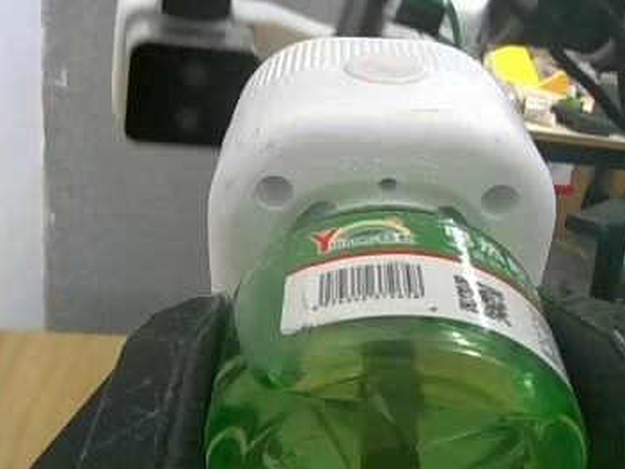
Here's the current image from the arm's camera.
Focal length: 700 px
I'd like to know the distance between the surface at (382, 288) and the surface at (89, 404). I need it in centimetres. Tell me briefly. The surface at (89, 404) lies at a distance from the surface at (382, 288) of about 3.1 cm.
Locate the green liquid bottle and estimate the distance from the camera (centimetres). (396, 418), 7.1 cm
